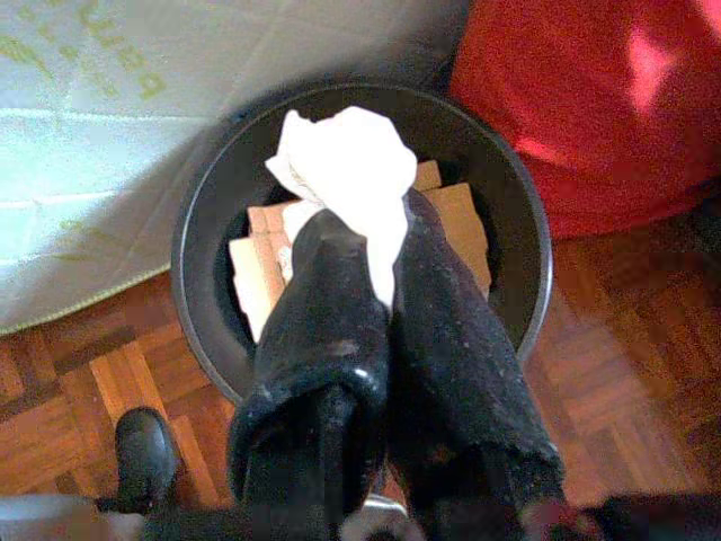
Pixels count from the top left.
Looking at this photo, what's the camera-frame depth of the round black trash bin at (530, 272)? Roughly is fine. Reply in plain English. The depth is 34 cm.
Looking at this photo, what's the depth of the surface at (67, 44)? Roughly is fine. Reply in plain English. The depth is 20 cm.
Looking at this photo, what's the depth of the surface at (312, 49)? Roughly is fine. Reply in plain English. The depth is 28 cm.
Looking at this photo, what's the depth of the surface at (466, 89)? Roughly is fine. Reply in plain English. The depth is 32 cm.
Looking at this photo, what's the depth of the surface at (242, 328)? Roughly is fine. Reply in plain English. The depth is 37 cm.
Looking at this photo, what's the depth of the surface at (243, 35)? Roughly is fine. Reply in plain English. The depth is 24 cm.
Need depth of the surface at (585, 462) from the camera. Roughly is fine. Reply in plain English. 55 cm.
